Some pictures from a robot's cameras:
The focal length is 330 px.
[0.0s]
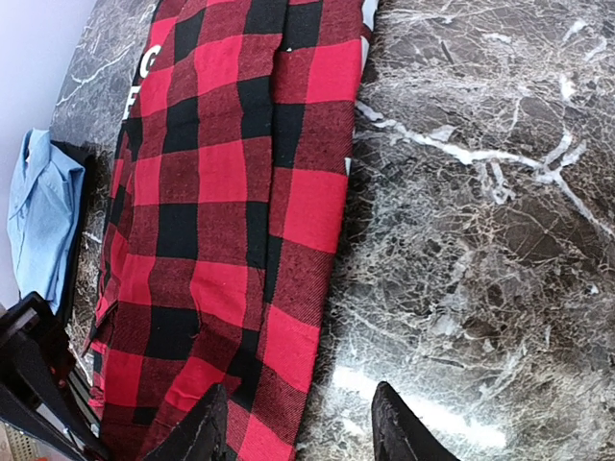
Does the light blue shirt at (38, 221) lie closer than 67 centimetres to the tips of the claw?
yes
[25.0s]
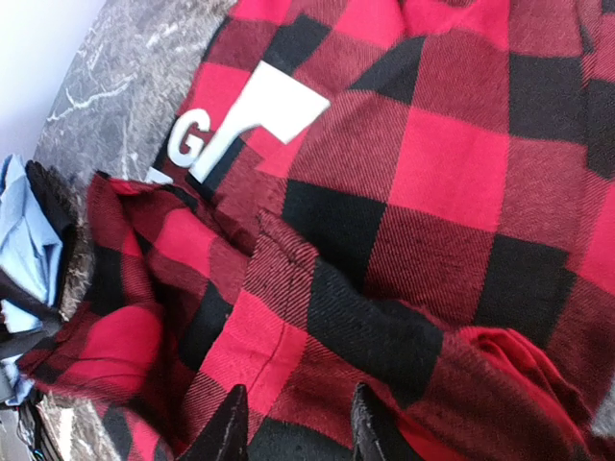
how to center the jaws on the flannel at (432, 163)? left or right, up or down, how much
right 4.5 centimetres, then up 6.3 centimetres
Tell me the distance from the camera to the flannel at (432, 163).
around 10.3 centimetres
